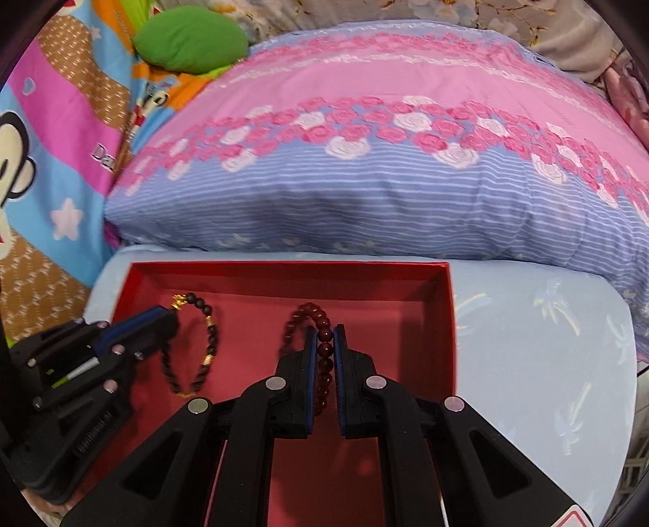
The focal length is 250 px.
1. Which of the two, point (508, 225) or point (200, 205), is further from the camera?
Point (200, 205)
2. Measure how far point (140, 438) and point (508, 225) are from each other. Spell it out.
Three hundred fifty millimetres
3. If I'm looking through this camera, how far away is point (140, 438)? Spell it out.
One hundred thirty-seven millimetres
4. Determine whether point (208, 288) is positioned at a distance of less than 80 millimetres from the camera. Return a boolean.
False
